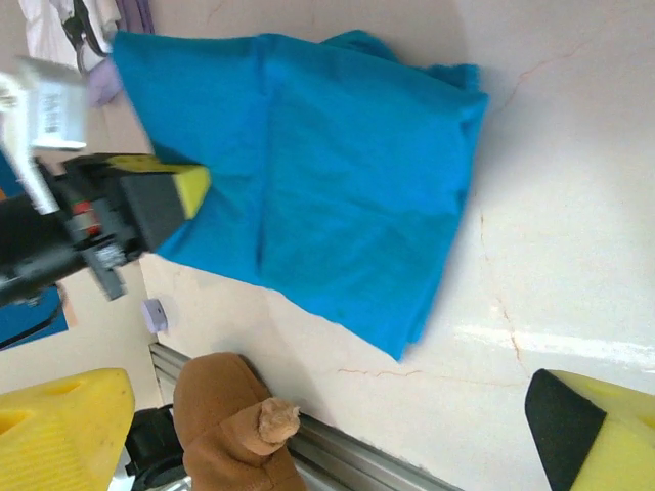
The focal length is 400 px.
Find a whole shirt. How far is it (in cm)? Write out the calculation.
Pixel: (328, 193)
Endpoints: (142, 124), (461, 220)
Apparent size = √((461 − 142)² + (220 − 124)²) = 333 px
Actual size ≈ 21.6 cm
Depth = focal length × actual size / apparent size = 400 × 21.6 / 333 = 25.9 cm
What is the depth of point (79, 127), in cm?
21.7
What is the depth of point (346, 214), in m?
0.252
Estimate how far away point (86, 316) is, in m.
0.720
